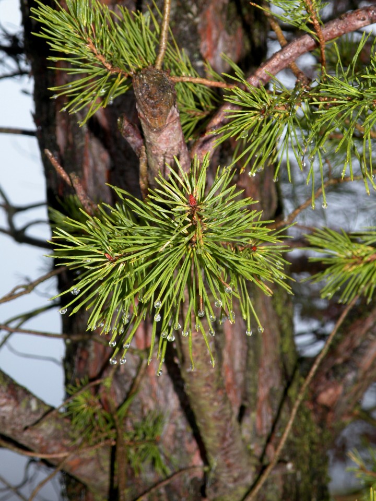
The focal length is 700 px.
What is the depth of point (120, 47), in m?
0.37
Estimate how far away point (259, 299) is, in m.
0.54
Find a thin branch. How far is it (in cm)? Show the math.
Position in the image: (309, 200)
Edges: (272, 228), (361, 176)
Apparent size = √((361 − 272)² + (228 − 176)²) = 103 px
Real size ≈ 6.9 cm
Depth = focal length × real size / apparent size = 700 × 6.9 / 103 = 46.9 cm
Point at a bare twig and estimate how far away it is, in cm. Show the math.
Position in the image: (283, 44)
Edges: (267, 10), (304, 84)
Apparent size = √((304 − 267)² + (84 − 10)²) = 83 px
Real size ≈ 4.5 cm
Depth = focal length × real size / apparent size = 700 × 4.5 / 83 = 38.0 cm
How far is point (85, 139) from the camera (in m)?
0.51
